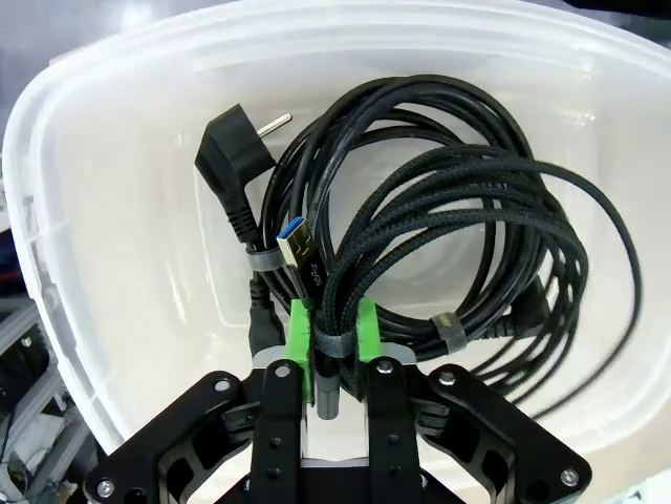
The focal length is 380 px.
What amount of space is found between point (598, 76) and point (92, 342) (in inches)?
11.94

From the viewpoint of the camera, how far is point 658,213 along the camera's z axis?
0.162 meters

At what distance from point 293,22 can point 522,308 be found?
0.648ft

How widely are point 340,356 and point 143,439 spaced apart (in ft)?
0.267

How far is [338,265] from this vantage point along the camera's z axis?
135mm

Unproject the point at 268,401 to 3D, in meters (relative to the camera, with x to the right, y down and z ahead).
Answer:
(-0.018, 0.039, 0.097)

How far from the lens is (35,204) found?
0.118 meters

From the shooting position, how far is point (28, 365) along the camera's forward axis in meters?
1.007

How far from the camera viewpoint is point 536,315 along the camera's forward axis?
20.7cm

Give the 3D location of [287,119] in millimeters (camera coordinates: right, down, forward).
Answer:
(-24, -70, 182)

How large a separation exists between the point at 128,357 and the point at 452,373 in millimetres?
164

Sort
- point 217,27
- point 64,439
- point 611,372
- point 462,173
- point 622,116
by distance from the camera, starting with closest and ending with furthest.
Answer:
point 217,27 < point 462,173 < point 622,116 < point 611,372 < point 64,439

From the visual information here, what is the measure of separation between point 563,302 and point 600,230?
93mm

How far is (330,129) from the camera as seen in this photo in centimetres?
17.6

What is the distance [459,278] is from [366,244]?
0.127m

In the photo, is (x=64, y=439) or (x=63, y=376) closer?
(x=63, y=376)

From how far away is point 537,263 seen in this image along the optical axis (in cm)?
20.1

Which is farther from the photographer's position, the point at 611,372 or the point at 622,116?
the point at 611,372

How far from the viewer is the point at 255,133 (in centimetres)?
17.2

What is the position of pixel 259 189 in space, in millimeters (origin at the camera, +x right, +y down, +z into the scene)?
(-41, -37, 202)

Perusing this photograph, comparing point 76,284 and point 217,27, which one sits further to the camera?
point 76,284

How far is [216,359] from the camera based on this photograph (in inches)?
9.86

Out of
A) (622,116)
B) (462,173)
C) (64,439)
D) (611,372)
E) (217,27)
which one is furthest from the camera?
(64,439)
